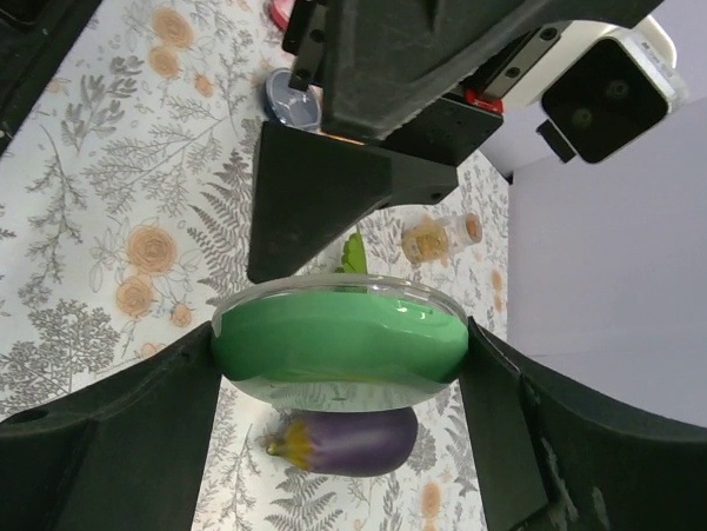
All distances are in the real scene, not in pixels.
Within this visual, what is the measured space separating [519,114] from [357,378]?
0.83m

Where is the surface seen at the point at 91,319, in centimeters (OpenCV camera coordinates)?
(-18.5, 3.8, 32.1)

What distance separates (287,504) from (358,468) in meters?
0.07

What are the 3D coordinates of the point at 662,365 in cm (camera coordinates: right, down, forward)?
(41.8, 13.5, 62.2)

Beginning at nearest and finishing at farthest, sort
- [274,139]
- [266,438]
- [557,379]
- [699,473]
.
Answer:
[699,473], [557,379], [274,139], [266,438]

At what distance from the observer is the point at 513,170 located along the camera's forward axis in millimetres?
962

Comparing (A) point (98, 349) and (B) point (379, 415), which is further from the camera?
(B) point (379, 415)

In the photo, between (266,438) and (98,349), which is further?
(266,438)

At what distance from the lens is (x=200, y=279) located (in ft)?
1.28

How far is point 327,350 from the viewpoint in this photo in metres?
0.10

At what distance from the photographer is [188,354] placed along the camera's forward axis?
0.11 metres

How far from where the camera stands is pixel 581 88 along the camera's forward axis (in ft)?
0.66

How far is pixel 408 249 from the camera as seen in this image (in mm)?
608

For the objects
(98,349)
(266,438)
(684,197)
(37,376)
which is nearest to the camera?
(37,376)

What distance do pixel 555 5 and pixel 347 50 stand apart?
64mm

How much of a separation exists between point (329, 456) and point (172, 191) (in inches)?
10.21

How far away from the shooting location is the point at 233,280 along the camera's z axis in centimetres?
41.3

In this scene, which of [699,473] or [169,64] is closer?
[699,473]

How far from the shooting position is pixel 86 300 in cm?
32.1

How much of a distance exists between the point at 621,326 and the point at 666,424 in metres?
0.70

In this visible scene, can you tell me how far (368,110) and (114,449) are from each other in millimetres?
77

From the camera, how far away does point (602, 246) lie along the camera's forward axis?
754 mm

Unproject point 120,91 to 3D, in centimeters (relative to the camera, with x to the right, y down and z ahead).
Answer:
(-19.0, -14.2, 37.3)
